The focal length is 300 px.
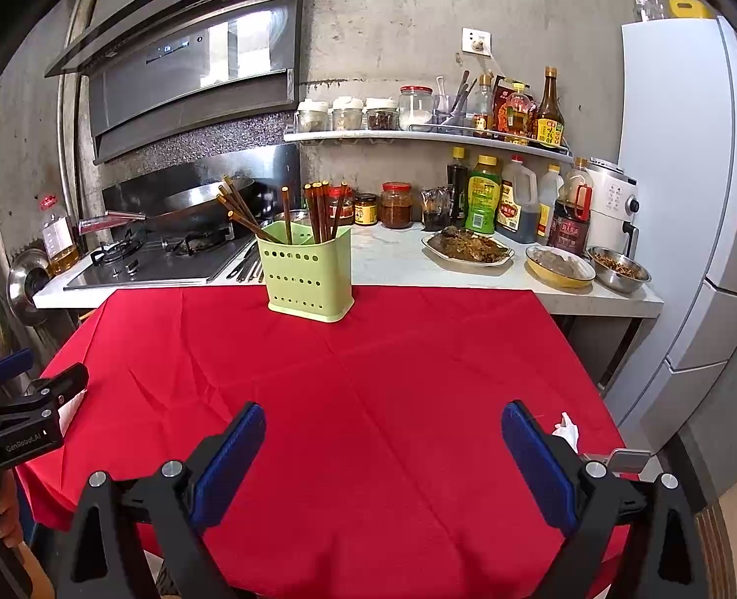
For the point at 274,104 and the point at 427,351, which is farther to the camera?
the point at 274,104

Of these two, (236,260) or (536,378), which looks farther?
(236,260)

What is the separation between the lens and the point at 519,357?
400 millimetres

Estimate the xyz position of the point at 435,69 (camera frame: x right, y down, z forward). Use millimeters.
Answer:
(184, -674, 685)

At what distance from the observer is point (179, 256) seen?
2.386 ft

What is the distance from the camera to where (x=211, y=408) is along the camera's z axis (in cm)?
32.5

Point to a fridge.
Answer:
(684, 205)

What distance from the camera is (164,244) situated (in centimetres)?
73.3

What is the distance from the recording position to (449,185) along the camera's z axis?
82.8 cm

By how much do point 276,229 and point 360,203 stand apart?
43.7cm

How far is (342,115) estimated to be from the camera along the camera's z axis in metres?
0.698

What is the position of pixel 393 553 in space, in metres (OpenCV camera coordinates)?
(0.019, 0.214, 0.190)

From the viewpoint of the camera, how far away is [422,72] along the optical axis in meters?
0.694

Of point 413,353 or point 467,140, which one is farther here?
point 467,140

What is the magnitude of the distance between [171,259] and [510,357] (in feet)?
2.763

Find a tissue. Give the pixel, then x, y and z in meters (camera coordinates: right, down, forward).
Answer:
[566, 427], at (0.216, 0.137, 0.259)

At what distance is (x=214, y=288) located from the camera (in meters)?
0.579

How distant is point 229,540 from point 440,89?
0.943m

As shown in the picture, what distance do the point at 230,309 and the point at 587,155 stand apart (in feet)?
3.722
